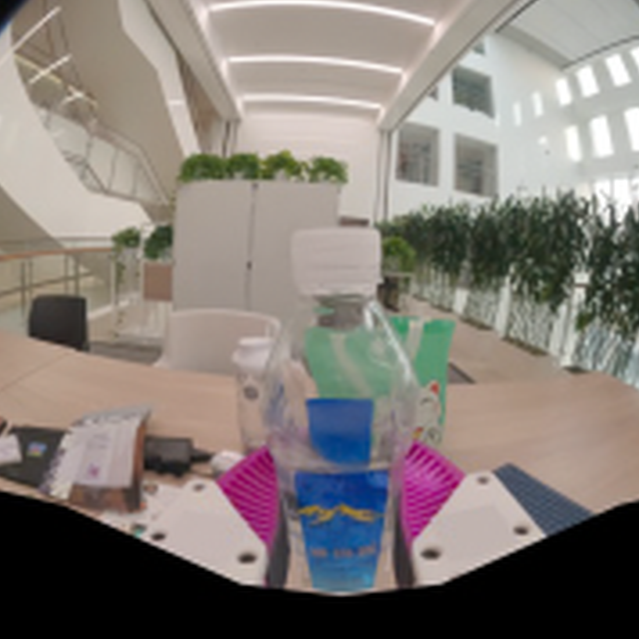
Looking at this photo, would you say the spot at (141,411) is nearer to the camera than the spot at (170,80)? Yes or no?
Yes.
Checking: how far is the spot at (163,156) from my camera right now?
Approx. 5.01 m.
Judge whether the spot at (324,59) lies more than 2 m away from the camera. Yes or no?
Yes.
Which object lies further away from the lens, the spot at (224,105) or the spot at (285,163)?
The spot at (224,105).
